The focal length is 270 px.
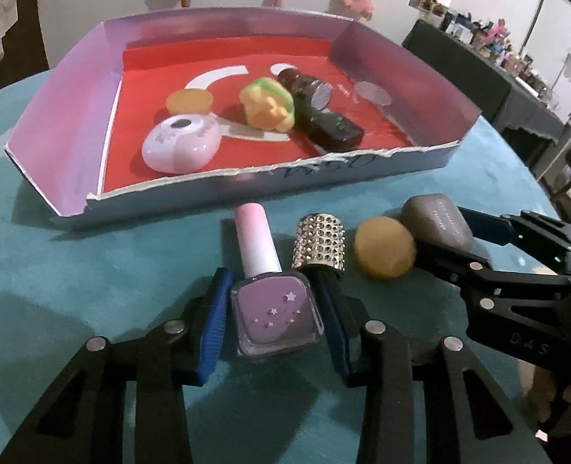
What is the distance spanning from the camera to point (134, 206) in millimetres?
115

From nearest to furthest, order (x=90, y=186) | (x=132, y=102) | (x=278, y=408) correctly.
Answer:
(x=278, y=408) < (x=90, y=186) < (x=132, y=102)

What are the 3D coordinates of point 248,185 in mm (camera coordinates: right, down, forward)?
(-19, -24, 135)

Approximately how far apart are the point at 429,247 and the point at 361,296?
4.7 centimetres

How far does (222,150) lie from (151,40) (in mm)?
181

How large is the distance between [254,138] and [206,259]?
0.327 ft

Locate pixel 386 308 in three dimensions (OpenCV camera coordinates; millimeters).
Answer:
(56, 43, 137)

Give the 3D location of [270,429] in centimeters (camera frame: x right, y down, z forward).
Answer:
(-0.5, 8.9, 9.6)

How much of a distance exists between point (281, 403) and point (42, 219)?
176 mm

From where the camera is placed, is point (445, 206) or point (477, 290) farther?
point (445, 206)

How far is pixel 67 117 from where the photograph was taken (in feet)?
0.388

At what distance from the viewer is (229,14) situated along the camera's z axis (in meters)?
0.216

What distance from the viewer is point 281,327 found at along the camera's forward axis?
101mm

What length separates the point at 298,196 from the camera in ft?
0.547

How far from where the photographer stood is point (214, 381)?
0.103 meters

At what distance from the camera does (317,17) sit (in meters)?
0.248

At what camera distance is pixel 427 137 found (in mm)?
224

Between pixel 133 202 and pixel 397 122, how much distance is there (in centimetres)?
25.0

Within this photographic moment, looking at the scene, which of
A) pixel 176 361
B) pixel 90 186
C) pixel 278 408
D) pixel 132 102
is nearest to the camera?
pixel 176 361

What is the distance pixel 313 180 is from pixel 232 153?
0.060 m

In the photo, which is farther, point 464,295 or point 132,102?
point 132,102

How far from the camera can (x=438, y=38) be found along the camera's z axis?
2.898 feet

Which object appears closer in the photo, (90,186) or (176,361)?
(176,361)
